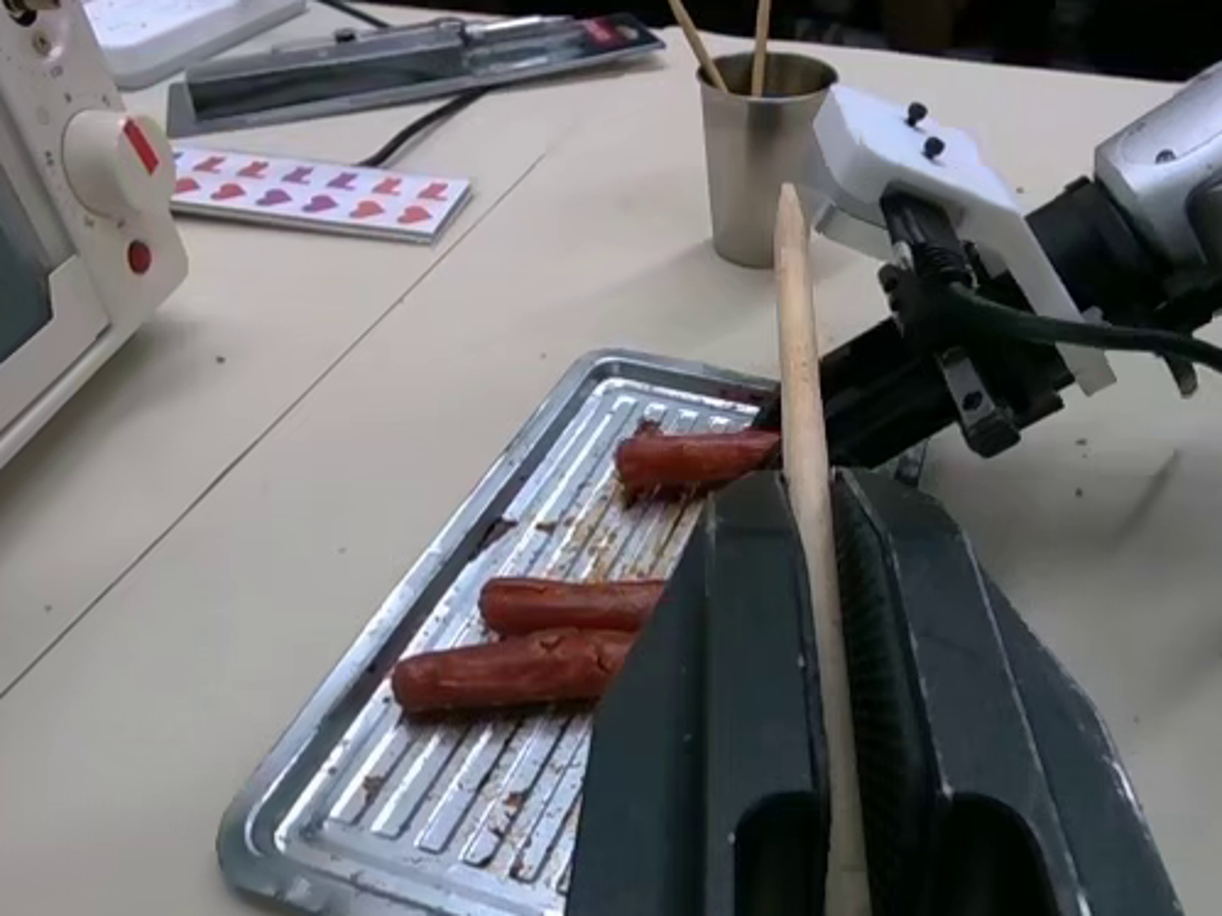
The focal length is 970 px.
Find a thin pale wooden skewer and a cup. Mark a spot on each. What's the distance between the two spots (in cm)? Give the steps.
Thin pale wooden skewer: pixel (760, 42), depth ≈ 45.1 cm
Cup: pixel (755, 135), depth ≈ 42.8 cm
Offset in the image plane ≈ 5.2 cm
Depth offset = 45.1 − 42.8 = 2.3 cm
Distance = √(offset in the image plane² + depth offset²) = √(5.2² + 2.3²) = 5.7 cm
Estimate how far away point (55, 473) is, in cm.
34.5
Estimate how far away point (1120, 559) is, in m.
0.309
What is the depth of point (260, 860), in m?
0.226
